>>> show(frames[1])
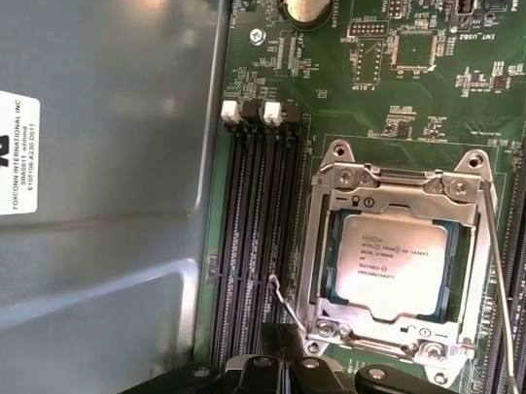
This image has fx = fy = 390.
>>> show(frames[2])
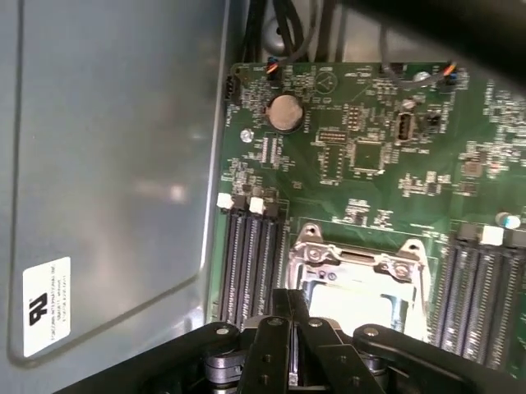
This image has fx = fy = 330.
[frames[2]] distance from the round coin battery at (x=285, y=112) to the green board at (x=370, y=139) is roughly 49 millimeters
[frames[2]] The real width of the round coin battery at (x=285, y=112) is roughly 21 millimeters.
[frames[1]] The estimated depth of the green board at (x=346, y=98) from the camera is 173 millimeters.
